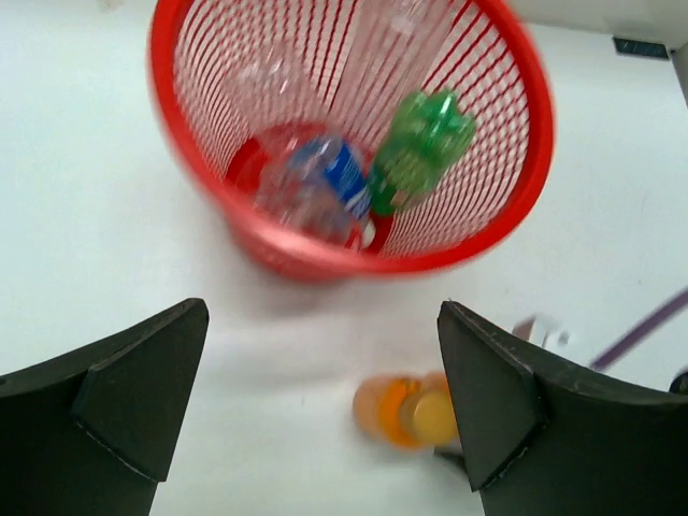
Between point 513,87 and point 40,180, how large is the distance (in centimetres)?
42.1

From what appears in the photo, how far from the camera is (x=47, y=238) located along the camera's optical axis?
382 millimetres

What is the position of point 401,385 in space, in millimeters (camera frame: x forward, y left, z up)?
(346, -54, -101)

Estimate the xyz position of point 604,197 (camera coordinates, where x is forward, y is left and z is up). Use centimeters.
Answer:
(55.5, -35.7, 8.6)

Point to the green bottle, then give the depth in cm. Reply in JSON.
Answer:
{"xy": [414, 156], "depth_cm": 34.0}

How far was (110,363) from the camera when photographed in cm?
8.8

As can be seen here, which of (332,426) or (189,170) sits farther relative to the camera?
(332,426)

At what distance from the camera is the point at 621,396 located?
0.216 feet

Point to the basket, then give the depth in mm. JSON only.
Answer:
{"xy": [165, 75], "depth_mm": 234}

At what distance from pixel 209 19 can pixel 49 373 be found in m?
0.285

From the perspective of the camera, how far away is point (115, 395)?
9.1cm

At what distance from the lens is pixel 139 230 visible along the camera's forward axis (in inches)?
15.82

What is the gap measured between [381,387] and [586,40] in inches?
23.93

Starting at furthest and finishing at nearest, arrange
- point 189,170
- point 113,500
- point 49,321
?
point 49,321, point 189,170, point 113,500

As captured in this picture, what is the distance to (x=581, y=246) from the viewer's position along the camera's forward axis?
0.526 metres

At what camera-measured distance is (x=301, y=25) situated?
0.366 meters

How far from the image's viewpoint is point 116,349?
0.096 meters

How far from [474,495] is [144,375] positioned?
1.377ft
